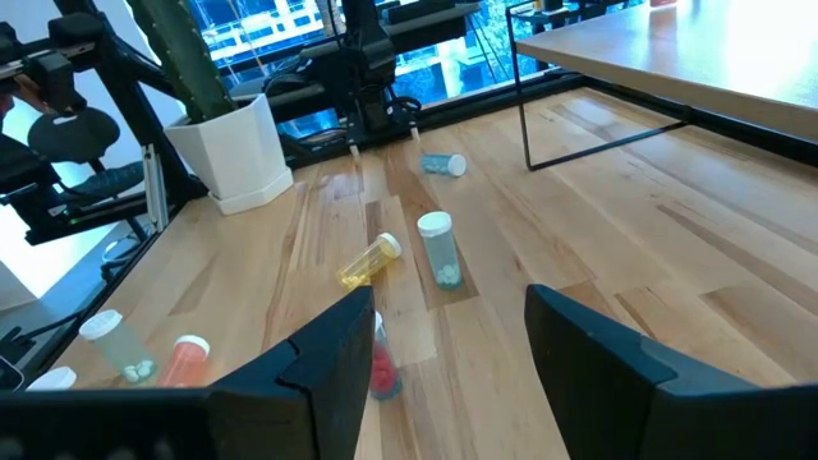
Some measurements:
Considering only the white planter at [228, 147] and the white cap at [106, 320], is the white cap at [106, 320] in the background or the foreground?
the foreground
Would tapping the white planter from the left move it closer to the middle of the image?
yes
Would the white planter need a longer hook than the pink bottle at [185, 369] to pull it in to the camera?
yes
